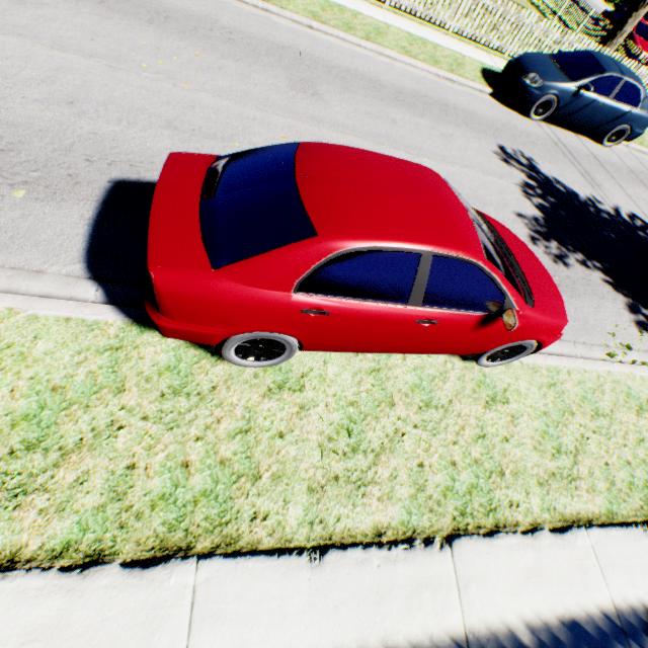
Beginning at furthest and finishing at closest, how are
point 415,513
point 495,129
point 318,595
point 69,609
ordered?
point 495,129, point 415,513, point 318,595, point 69,609

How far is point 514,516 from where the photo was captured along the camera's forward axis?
3.38 m

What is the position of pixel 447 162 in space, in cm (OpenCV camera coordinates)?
(261, -343, 689)

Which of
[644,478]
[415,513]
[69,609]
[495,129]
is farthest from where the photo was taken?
[495,129]

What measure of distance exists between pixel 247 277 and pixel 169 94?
15.7 ft

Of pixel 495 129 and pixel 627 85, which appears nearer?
pixel 495 129

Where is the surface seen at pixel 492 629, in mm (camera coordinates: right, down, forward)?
(1467, 2657, 2820)

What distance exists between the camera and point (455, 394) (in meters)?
3.91

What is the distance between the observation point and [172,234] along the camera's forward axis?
2.46m

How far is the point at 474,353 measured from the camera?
3883 mm

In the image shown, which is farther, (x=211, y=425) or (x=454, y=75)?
(x=454, y=75)

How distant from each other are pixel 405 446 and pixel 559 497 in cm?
193

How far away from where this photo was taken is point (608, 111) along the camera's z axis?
9578 millimetres

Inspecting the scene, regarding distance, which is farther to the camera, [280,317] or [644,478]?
[644,478]

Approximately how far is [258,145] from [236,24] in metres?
4.19

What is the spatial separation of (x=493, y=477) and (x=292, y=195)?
3.54m

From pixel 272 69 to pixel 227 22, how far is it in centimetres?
175

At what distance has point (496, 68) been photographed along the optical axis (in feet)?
35.9

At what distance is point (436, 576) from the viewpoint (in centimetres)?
289

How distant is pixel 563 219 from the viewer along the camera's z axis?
284 inches

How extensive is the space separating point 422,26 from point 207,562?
14.9m

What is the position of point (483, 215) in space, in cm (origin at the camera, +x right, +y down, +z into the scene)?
(210, -143, 426)

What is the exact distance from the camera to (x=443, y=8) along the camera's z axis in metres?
11.1
